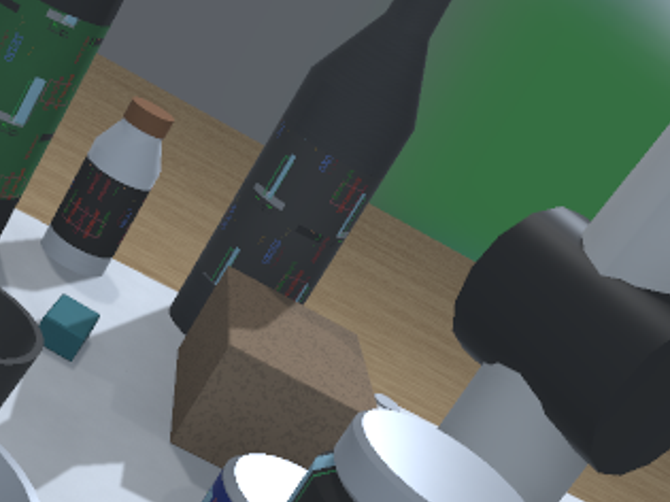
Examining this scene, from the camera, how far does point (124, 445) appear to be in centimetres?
57.5

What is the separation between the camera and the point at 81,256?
0.737m

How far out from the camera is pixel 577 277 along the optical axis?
2.055 feet

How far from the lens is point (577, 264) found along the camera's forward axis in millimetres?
632

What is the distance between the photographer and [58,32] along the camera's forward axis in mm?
627

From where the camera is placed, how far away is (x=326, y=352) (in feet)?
2.182

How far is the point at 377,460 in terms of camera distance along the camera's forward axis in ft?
1.056
